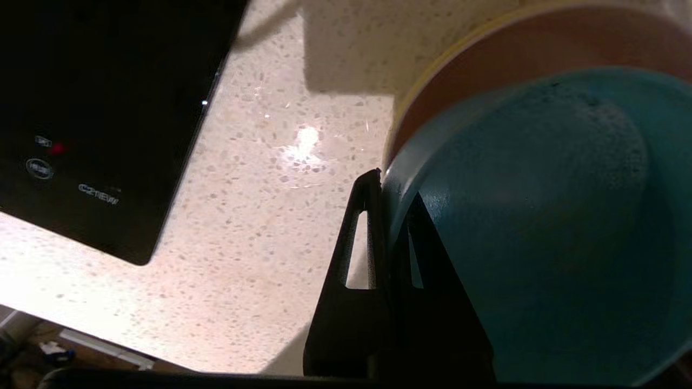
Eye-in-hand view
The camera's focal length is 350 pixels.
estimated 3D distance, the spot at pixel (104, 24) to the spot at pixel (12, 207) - 13.5 cm
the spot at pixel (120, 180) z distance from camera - 20.4 cm
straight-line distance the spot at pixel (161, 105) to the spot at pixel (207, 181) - 4.9 cm
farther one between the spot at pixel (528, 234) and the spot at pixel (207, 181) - the spot at pixel (207, 181)
